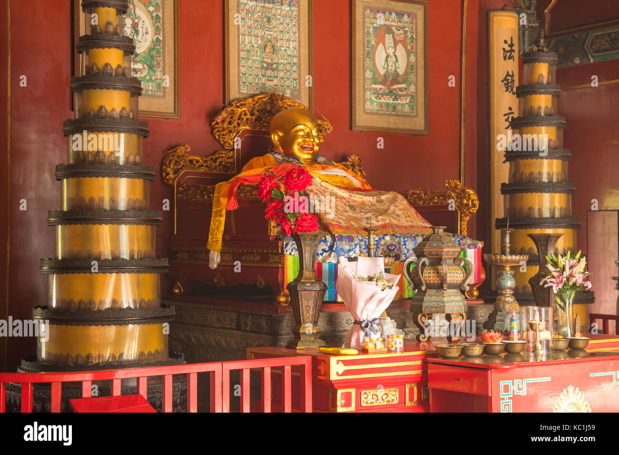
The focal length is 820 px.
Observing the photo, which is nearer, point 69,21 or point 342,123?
point 69,21

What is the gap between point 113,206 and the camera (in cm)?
403

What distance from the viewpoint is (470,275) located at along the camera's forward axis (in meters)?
4.18

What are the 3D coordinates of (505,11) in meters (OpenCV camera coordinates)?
(1.77, -1.96, 7.46)

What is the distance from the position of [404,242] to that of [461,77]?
291cm

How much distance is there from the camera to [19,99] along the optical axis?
5461mm

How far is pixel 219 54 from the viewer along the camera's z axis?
6.38 metres

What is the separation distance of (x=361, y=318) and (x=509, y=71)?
435 cm

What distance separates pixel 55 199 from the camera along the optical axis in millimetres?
5535

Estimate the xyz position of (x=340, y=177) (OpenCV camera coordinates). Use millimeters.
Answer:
(221, -361, 5934)

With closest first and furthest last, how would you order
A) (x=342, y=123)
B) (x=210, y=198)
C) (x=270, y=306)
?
(x=270, y=306) → (x=210, y=198) → (x=342, y=123)

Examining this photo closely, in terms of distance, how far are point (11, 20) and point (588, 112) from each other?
198 inches

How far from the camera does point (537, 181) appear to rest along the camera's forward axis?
5684mm

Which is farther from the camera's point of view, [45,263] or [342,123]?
[342,123]

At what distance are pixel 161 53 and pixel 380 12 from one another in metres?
2.07

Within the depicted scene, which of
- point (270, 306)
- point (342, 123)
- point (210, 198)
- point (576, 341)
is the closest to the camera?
point (576, 341)

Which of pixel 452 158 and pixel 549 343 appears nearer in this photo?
pixel 549 343

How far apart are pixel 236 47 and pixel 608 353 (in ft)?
12.5

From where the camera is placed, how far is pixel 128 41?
4164 mm

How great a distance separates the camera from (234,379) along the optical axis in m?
4.71

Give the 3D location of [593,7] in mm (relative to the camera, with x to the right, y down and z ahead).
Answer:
(2610, -2027, 7590)

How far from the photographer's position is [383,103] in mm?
7141

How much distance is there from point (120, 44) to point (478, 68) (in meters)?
4.32
